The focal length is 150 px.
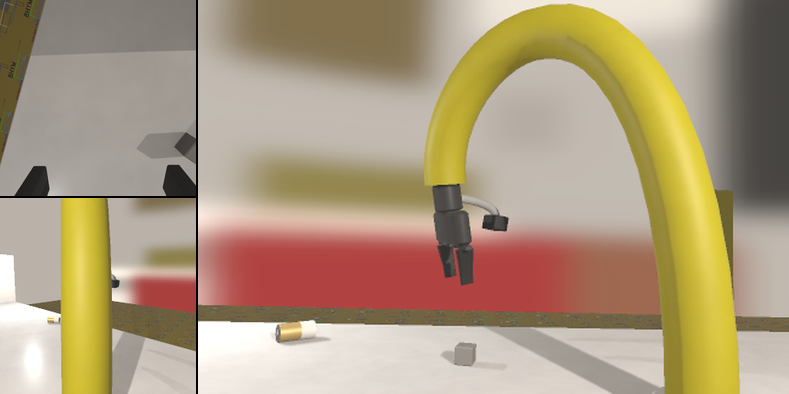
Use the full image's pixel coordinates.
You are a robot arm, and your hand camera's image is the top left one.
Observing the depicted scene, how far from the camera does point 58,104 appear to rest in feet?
0.573

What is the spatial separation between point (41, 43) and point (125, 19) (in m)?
0.097

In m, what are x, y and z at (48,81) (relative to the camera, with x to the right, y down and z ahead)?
(-0.058, -0.019, 0.171)

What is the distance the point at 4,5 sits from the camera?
883 millimetres

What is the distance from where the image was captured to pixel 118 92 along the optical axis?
0.561ft

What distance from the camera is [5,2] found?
88.0cm

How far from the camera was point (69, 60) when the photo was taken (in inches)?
6.56

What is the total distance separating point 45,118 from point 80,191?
10.7 centimetres

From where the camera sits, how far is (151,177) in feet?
0.611

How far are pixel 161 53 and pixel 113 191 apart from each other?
0.595 feet

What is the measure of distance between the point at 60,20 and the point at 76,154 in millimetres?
159

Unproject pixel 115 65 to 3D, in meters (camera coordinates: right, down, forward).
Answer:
(0.019, -0.037, 0.166)

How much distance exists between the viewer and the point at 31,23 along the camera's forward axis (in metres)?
0.894

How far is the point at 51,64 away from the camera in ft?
0.550

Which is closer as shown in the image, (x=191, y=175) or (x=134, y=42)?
(x=134, y=42)
